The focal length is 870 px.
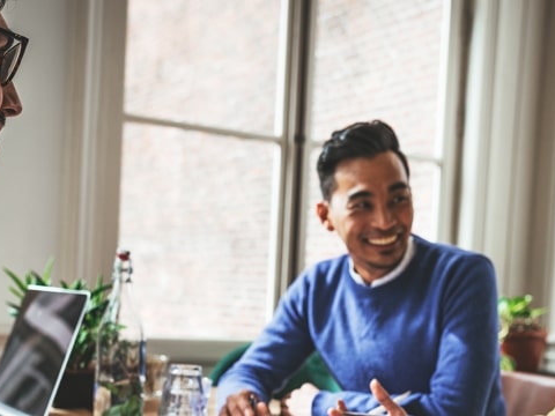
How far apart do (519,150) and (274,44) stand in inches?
44.3

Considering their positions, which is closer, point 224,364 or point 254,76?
point 224,364

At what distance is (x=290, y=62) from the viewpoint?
310cm

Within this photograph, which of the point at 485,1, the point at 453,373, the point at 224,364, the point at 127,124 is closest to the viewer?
the point at 453,373

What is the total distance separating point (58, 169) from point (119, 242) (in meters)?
0.33

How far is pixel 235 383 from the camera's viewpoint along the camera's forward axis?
75.7 inches

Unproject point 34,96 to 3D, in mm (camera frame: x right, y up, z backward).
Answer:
(-688, 316, -2493)

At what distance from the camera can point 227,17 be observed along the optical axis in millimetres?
2987

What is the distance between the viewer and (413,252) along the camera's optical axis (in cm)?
204

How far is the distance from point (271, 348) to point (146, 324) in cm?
93

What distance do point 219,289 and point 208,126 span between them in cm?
57

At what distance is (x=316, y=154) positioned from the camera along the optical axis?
317cm

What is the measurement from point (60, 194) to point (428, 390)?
48.7 inches

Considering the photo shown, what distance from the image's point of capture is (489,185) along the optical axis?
3445mm

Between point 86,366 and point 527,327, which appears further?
point 527,327

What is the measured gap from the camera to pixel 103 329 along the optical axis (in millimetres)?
1669

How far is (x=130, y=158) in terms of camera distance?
9.14ft

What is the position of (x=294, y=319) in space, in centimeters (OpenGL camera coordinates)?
(4, -28, -214)

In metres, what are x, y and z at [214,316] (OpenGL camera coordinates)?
(-0.22, -0.37, -3.02)

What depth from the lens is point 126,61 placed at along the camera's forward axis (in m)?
2.73

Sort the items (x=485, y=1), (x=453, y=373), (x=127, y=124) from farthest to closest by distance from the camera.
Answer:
(x=485, y=1) → (x=127, y=124) → (x=453, y=373)

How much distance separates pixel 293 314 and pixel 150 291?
87 centimetres
